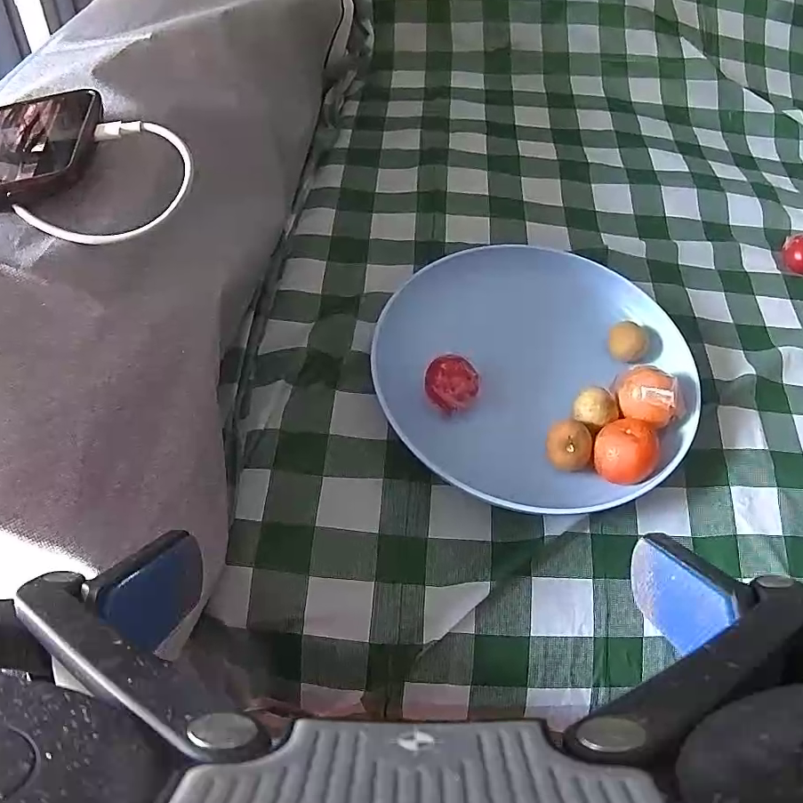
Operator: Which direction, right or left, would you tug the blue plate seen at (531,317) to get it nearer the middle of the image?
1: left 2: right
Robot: 1
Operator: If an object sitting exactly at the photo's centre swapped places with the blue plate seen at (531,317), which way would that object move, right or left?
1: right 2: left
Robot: 1
